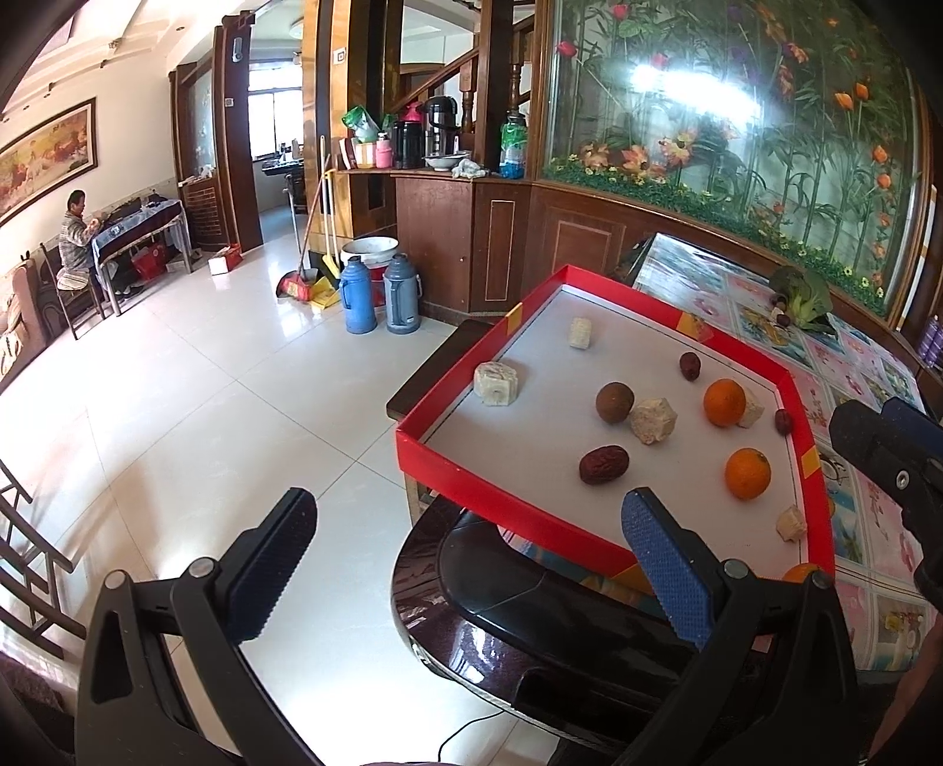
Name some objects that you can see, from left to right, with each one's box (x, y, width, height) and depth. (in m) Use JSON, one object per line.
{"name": "blue thermos", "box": [339, 256, 38, 78], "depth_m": 1.520}
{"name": "blue thermos", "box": [384, 254, 37, 81], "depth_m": 1.535}
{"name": "brown round nut", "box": [579, 445, 50, 40], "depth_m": 0.170}
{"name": "brown round nut", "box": [595, 382, 40, 42], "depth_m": 0.200}
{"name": "brown round nut", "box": [679, 352, 22, 29], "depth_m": 0.253}
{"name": "orange fruit", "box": [703, 379, 44, 48], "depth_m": 0.204}
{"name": "orange fruit", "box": [724, 448, 47, 52], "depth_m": 0.160}

